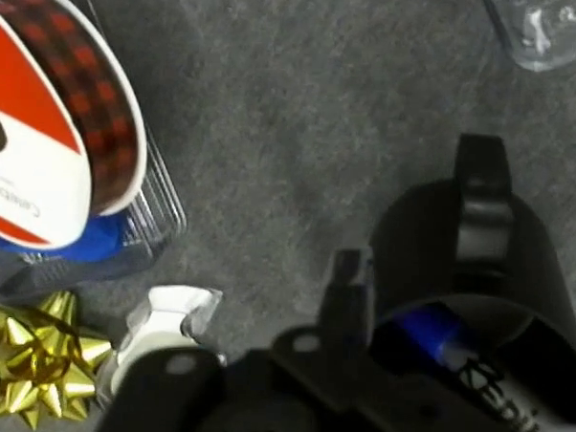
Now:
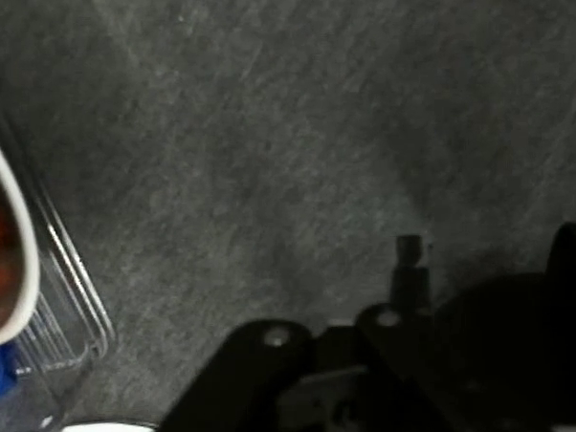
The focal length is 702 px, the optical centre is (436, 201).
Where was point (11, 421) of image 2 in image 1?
[117, 281]
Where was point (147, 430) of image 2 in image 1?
[207, 293]
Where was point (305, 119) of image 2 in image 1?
[307, 74]
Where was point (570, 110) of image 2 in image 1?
[478, 68]
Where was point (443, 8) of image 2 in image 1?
[392, 2]
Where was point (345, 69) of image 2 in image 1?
[332, 41]
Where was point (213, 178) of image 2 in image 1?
[250, 113]
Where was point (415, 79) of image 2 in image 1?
[376, 48]
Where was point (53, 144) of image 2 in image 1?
[151, 90]
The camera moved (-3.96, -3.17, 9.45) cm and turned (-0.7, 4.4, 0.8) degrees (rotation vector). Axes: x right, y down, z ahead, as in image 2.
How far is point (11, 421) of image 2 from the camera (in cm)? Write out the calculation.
Same point in image 1: (117, 281)
Lens distortion: small
Corrected for the turn = (117, 281) rotated by (0.7, -4.4, -0.8) degrees = (51, 280)
Shift in y = 280 - 421 = -141 px
Pixels from centre = 280 - 201 = 79 px
Depth = (focal length * move down - pixels from centre * move ahead) / shift = (702 * (-3.17) - 79 * 9.45) / (-141) = (-2225.34 - 746.55) / (-141) = -2971.89 / (-141) = 21.1 cm
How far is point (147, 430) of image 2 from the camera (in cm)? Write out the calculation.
Same point in image 1: (207, 293)
Lens distortion: small
Corrected for the turn = (207, 293) rotated by (0.7, -4.4, -0.8) degrees = (147, 290)
Shift in y = 290 - 430 = -140 px
Pixels from centre = 290 - 201 = 89 px
Depth = (focal length * move down - pixels from centre * move ahead) / shift = (702 * (-3.17) - 89 * 9.45) / (-140) = (-2225.34 - 841.05) / (-140) = -3066.39 / (-140) = 21.9 cm
